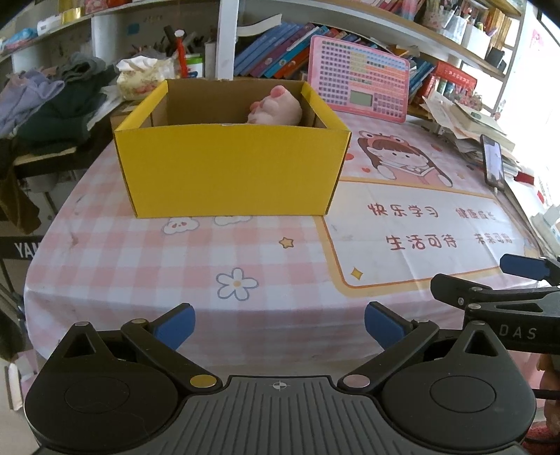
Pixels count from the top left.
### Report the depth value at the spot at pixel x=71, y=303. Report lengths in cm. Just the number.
20.4

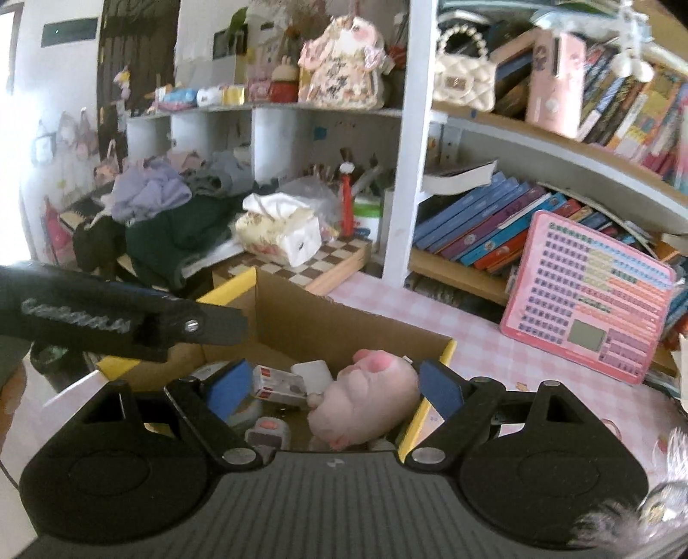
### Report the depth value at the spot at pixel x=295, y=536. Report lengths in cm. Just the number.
3.7

